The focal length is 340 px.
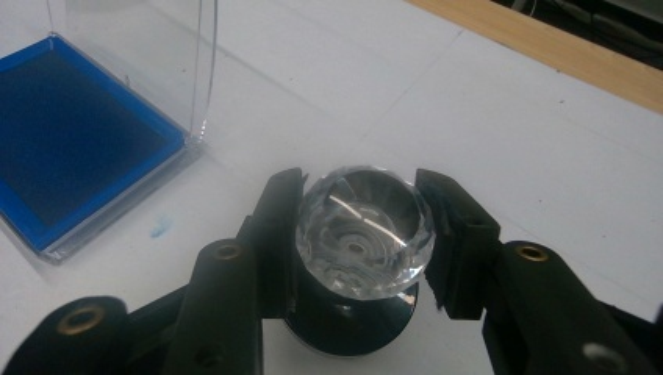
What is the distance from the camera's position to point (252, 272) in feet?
0.221

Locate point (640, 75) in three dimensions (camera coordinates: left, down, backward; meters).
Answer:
(-0.270, -0.098, -0.294)

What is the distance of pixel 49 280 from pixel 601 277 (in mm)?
269

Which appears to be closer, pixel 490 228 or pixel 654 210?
pixel 490 228

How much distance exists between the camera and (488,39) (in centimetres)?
27.6

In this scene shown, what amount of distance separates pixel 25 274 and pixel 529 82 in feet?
1.070

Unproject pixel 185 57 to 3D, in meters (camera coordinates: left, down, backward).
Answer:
(0.103, -0.094, -0.240)

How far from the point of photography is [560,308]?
0.057 m

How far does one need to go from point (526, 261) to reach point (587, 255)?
148 millimetres

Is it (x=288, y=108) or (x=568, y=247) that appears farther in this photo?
(x=288, y=108)

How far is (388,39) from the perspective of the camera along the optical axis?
267 mm

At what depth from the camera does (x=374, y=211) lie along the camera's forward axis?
0.092 meters

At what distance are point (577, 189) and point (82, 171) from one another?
27.4cm

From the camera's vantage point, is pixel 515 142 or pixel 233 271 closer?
pixel 233 271

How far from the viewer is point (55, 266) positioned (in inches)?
6.20

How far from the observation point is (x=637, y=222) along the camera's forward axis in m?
0.192

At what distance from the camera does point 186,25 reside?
260 mm
